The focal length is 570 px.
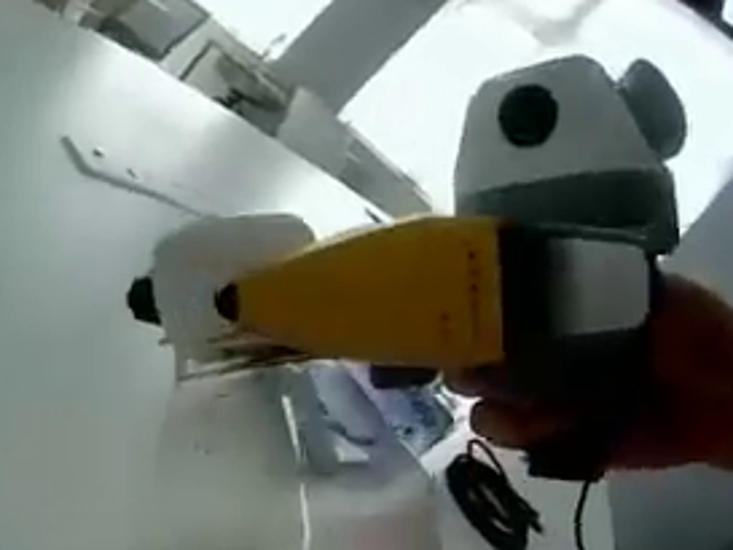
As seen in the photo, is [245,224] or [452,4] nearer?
[245,224]

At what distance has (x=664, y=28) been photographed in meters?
2.561

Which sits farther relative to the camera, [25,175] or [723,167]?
[723,167]

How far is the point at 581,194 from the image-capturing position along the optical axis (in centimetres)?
17.1

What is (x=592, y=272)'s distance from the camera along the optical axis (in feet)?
0.376

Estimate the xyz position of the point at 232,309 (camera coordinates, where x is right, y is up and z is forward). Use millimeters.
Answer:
(-20, -5, 82)

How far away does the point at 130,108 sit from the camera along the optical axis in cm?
61.6

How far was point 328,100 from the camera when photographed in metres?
3.179

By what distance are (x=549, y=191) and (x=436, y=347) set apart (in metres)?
0.106

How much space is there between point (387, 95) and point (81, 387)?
3.107m

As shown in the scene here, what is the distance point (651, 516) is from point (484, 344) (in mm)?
2699

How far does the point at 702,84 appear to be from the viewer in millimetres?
2434

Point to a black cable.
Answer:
(492, 500)

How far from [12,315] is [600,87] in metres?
0.242

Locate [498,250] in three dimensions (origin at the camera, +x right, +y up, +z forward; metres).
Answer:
(0.025, 0.005, 0.106)

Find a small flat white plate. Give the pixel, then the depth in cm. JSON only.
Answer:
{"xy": [132, 170], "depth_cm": 45.5}

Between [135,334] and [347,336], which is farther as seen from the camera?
[135,334]

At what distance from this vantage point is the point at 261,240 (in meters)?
0.100

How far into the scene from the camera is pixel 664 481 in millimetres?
2214
